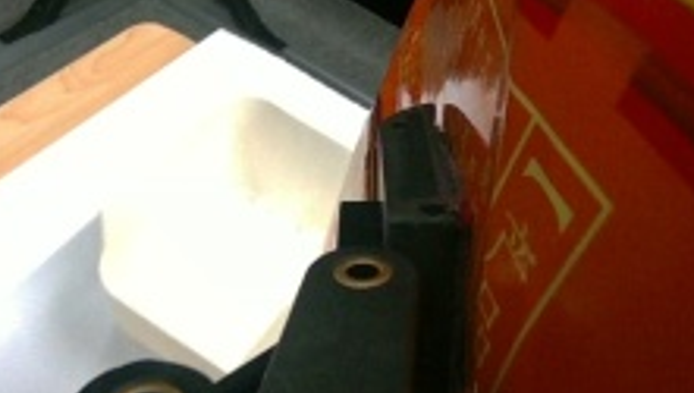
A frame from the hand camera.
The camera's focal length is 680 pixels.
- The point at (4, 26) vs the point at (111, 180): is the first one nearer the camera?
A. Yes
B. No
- B
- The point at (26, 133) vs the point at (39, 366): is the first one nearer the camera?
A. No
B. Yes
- A
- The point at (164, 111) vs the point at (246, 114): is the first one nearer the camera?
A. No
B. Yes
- A
